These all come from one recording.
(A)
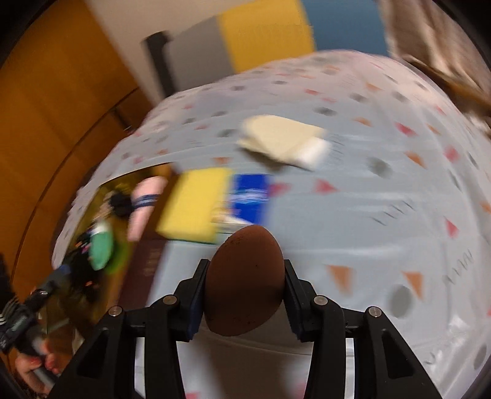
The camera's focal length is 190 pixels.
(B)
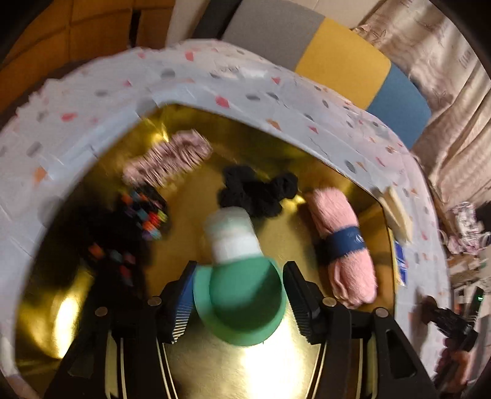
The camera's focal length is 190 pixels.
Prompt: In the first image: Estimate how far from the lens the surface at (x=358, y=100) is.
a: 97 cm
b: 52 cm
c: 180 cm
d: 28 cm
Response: d

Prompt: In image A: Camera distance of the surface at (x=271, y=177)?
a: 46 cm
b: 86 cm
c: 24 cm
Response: c

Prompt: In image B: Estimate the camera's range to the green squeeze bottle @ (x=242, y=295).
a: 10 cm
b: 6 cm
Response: a

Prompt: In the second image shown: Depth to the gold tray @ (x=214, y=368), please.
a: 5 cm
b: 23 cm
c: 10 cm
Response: c

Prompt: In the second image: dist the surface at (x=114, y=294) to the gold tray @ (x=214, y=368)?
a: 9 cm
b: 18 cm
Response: a

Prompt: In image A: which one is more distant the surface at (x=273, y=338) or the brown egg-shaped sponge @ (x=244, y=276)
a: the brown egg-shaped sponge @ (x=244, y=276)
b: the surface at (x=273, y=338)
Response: b

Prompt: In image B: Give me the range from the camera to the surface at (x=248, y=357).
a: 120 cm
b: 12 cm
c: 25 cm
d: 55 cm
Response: b

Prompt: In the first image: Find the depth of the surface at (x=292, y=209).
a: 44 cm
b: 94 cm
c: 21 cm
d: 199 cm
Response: c

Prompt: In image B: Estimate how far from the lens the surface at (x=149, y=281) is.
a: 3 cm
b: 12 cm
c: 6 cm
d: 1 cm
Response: b

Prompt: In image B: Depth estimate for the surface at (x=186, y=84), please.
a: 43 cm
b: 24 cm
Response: b

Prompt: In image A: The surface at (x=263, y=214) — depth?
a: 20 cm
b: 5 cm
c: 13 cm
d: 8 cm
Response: a

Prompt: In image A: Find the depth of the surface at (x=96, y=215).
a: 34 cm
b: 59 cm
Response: a

